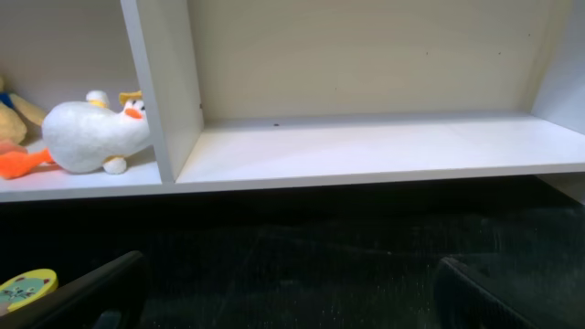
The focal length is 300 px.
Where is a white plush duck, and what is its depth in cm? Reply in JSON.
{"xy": [92, 135], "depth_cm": 30.1}
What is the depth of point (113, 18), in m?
0.395
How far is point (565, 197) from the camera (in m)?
0.425
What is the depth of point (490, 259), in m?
0.325
